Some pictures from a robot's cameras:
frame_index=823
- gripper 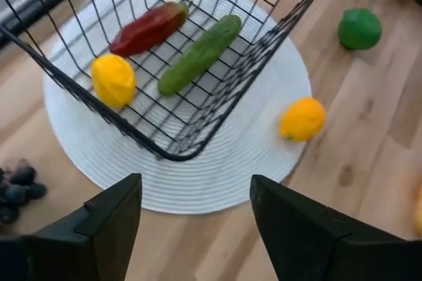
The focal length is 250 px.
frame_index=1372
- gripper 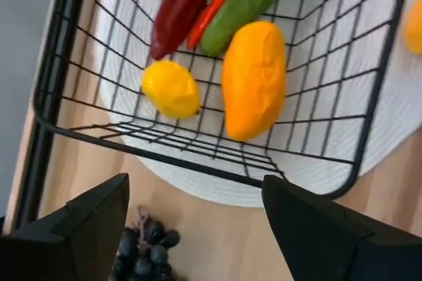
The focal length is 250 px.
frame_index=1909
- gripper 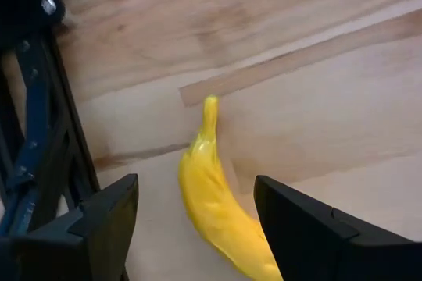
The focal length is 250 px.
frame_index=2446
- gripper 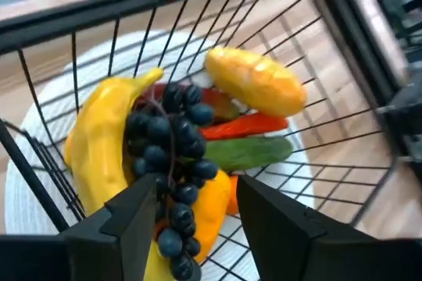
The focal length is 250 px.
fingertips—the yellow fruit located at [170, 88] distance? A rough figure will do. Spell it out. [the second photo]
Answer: Sixteen centimetres
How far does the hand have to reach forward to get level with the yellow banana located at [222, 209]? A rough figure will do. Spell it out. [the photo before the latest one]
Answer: Four centimetres
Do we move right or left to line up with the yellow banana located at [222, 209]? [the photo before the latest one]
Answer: Right
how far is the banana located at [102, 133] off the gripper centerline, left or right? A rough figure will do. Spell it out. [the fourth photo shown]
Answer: Six centimetres to the left
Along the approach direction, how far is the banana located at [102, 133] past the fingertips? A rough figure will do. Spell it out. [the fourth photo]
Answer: Seven centimetres
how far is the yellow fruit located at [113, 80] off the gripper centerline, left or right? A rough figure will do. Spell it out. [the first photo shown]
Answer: Nine centimetres to the left
